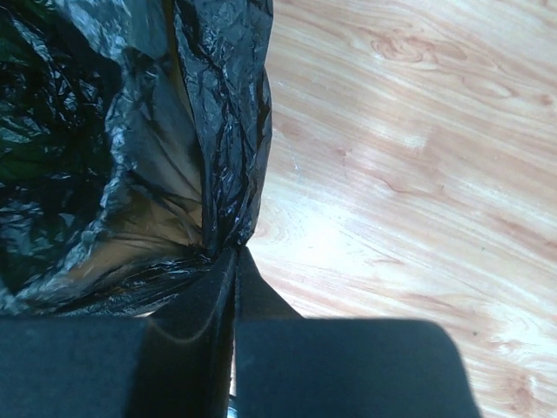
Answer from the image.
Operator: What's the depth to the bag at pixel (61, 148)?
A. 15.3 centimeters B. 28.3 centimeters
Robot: B.
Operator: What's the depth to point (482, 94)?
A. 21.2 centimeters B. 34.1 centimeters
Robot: B.
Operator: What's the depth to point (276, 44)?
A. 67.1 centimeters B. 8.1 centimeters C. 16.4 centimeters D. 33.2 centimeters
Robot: D.
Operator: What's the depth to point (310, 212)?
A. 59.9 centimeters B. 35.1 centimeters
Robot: B.
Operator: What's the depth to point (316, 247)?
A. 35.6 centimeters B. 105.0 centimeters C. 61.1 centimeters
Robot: A.
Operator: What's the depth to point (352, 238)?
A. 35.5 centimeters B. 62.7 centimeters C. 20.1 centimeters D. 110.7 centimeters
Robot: A.
